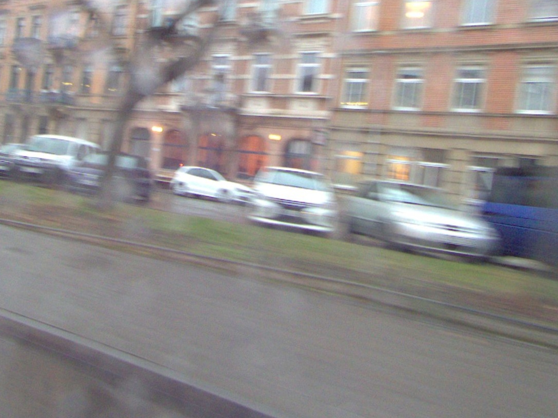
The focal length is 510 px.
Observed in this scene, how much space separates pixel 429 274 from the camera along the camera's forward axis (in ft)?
25.7

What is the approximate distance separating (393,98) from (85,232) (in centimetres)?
1801

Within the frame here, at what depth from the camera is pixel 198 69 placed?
29.3ft

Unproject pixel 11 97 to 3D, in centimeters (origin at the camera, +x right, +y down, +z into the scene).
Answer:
(-1902, -768, 3344)

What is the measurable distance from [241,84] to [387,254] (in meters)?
19.2

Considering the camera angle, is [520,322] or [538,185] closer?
[520,322]

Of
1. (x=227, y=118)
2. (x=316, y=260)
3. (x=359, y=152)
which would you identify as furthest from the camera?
(x=227, y=118)

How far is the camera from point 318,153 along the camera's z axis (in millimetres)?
24655

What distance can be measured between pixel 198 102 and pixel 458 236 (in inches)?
809

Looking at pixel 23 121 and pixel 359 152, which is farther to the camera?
pixel 23 121

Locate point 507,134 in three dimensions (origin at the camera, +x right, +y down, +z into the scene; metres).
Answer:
(8.75, -2.82, 21.22)

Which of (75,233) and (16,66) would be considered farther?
(16,66)

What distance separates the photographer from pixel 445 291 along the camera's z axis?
22.1ft

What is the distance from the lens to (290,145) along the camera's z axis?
2556cm

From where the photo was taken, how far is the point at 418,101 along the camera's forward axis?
22.9 meters

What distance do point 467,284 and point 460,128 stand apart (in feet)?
52.0

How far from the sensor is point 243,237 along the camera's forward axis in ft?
30.4

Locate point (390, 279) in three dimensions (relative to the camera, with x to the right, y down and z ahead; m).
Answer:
(1.42, 0.88, 6.99)

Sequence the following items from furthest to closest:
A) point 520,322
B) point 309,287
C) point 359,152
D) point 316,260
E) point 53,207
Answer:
point 359,152
point 53,207
point 316,260
point 309,287
point 520,322

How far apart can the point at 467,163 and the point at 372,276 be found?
1635 centimetres

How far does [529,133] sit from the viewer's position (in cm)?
2096

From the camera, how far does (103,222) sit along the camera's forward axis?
8858mm

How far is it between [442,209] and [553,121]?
12900 millimetres
